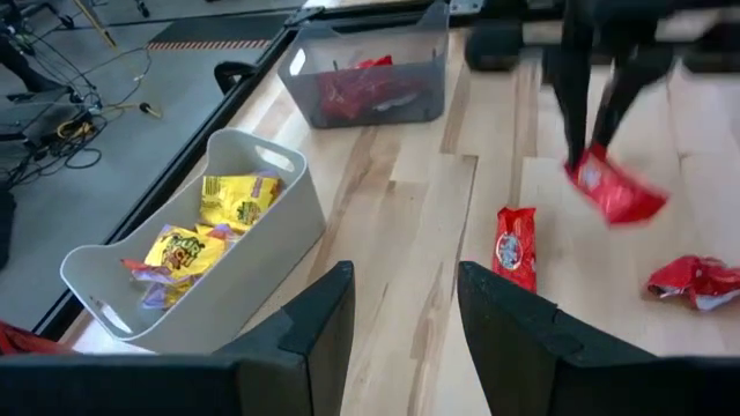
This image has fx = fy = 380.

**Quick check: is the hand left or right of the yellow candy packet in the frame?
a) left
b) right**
b

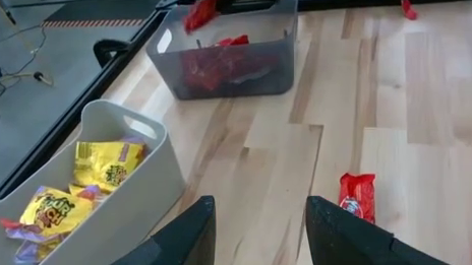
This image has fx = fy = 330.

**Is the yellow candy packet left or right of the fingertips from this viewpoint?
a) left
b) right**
a

